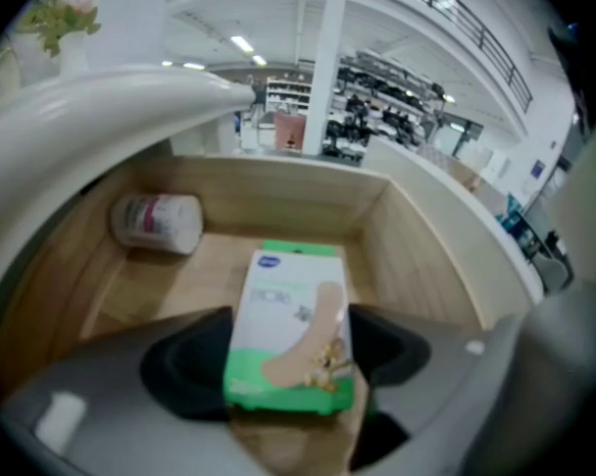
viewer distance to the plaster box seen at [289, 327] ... 8.4 cm
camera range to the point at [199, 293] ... 10.7 cm
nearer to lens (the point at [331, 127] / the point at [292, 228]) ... the point at [292, 228]
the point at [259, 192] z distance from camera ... 13.0 cm
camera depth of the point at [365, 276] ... 14.1 cm
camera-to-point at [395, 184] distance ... 11.5 cm
